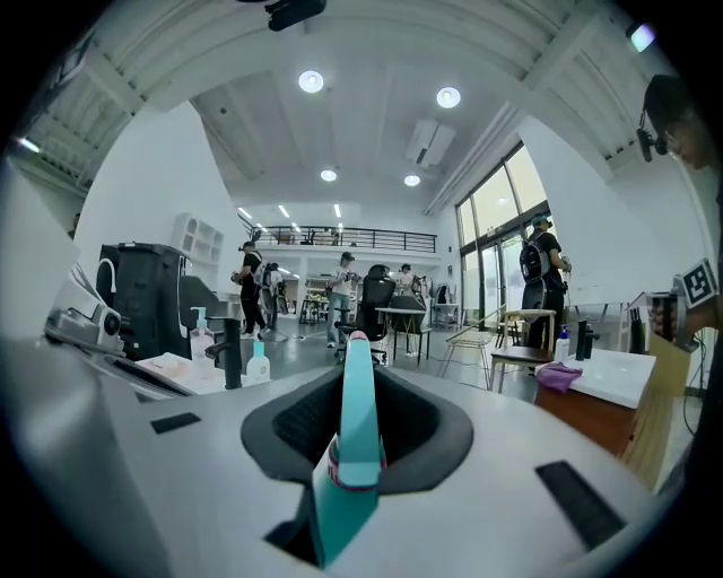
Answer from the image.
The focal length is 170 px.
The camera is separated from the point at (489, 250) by 3.91 m.
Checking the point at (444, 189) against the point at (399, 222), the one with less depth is the point at (444, 189).
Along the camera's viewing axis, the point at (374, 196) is 6.05 m out.
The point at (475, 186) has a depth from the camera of 4.28 m.
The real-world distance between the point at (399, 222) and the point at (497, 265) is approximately 3.98 m.
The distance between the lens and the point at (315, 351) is 2.25 m.
